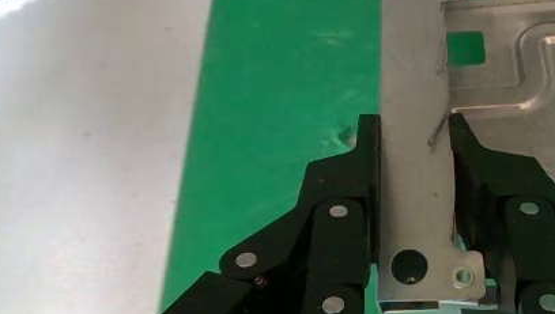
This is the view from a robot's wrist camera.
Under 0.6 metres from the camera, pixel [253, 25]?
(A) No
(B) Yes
B
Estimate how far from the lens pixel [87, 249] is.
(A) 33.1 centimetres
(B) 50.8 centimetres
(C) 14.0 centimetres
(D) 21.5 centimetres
B
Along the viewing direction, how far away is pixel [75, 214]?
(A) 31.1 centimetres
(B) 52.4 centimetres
B
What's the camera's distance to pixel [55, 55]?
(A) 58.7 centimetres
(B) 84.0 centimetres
A
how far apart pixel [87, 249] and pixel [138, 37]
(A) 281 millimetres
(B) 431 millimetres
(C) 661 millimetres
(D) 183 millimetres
D
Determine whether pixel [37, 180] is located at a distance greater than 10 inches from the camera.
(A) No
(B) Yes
B
